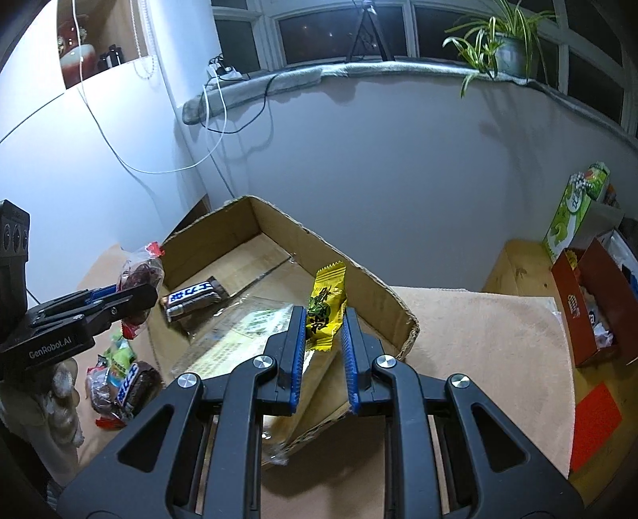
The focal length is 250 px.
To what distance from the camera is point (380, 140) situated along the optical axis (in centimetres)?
50.3

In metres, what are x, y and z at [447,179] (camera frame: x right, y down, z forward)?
(0.303, -0.173, 0.516)

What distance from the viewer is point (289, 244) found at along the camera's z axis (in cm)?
27.3

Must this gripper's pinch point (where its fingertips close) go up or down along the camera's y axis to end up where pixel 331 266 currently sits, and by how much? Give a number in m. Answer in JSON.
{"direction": "up", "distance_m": 0.028}

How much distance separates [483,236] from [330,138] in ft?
1.623

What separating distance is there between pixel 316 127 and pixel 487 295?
0.492 metres

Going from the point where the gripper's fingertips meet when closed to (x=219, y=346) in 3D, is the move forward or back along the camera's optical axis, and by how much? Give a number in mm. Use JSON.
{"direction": "forward", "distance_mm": 24}

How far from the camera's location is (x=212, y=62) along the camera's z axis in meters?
0.603

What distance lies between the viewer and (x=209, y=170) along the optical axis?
69.3 cm

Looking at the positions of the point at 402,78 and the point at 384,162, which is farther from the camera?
the point at 384,162

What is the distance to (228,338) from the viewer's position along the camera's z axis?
16.1 cm

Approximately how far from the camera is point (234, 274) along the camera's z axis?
281 mm

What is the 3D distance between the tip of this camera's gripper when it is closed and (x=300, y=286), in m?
0.131

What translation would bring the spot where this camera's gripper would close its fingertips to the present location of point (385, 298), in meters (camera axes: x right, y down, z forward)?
(0.046, -0.003, 0.045)

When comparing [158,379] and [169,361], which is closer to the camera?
[169,361]

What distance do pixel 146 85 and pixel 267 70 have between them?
789 mm

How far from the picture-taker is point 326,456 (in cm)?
14.0

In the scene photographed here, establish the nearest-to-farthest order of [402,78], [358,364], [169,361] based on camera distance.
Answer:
[358,364] → [169,361] → [402,78]

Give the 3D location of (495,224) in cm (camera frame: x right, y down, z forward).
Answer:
(48.3, -7.4, 55.2)

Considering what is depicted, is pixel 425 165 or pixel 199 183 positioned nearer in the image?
pixel 425 165

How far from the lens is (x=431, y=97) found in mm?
398

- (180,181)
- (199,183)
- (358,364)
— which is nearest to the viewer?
(358,364)

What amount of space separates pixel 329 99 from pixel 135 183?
0.522 m

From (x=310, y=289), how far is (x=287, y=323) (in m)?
0.084

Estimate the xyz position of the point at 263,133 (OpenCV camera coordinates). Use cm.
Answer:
(-14.5, -30.0, 56.6)

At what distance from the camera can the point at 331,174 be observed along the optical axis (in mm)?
600

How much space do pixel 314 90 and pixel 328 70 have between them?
0.061 meters
